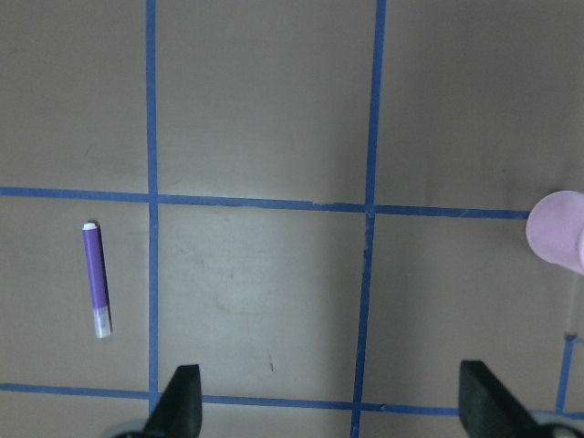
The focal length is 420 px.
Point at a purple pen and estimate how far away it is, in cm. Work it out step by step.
Position in the image: (96, 273)
Opposite edges: (89, 222), (104, 336)
Size in the image = sqrt((104 - 89)^2 + (336 - 222)^2) = 115 px
True size: about 13.3 cm
Depth = focal length * true size / size in the image = 420 * 13.3 / 115 = 48.6 cm
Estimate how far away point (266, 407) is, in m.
0.50
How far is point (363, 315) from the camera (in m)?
0.48
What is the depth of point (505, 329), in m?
0.48
